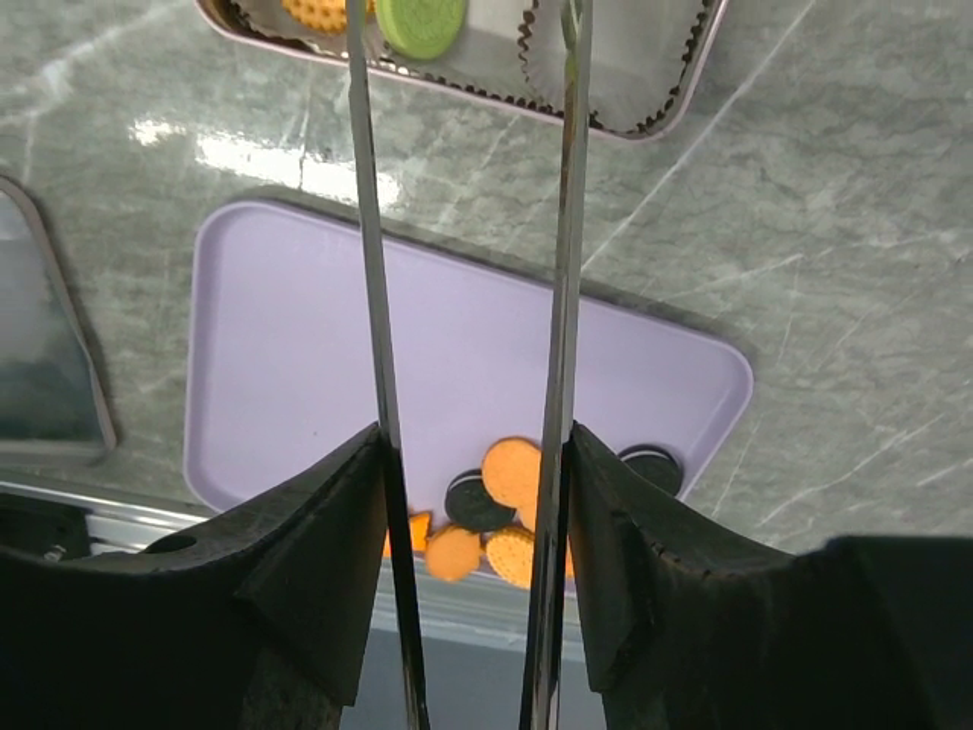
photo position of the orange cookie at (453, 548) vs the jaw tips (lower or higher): Lower.
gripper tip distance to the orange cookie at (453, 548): 27.1 cm.
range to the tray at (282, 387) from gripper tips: 23.7 cm.
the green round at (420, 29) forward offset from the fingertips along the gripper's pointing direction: 16.3 cm.
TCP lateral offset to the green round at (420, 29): Left: 2.6 cm.
